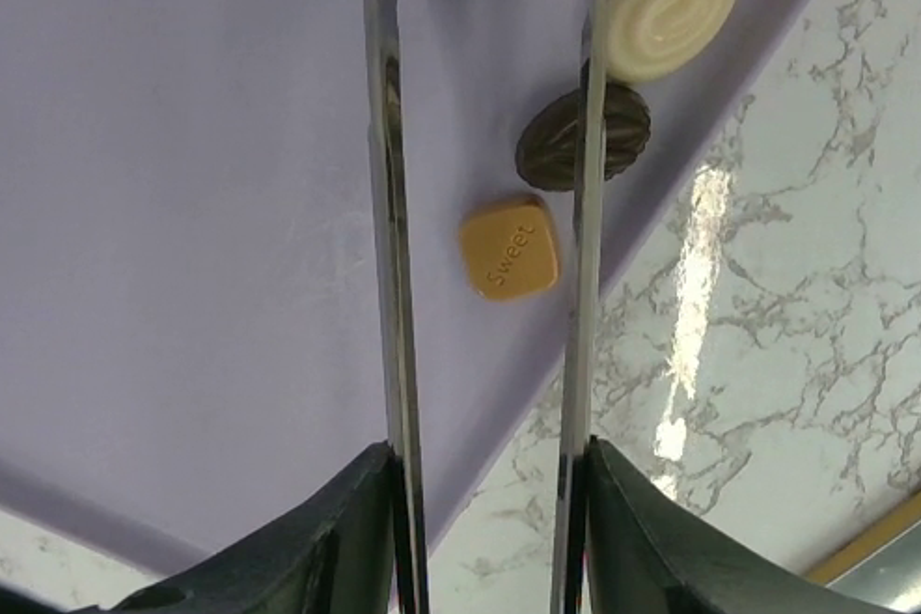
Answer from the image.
Prompt: If you covered the right half of this photo with your hand, would most of the lilac plastic board at x=135, y=357 still be visible?
A: yes B: no
Response: A

Prompt: With sorted(objs, key=lambda o: -o.x), would the lilac plastic board at x=135, y=357 appear before or after a detection at the image's centre column?
A: before B: after
Response: B

